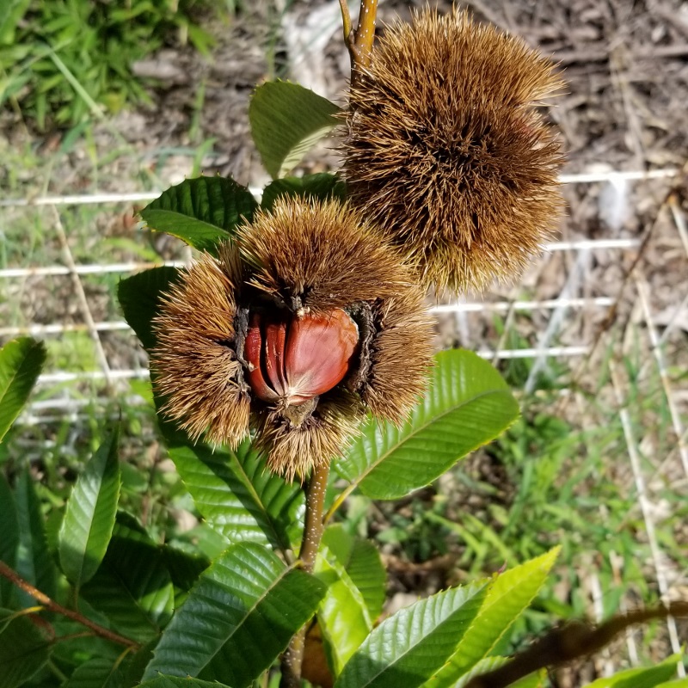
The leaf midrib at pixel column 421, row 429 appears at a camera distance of 353 mm.
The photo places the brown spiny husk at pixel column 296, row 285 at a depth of 280 mm.
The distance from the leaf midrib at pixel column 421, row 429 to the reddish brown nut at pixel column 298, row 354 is 86 mm.
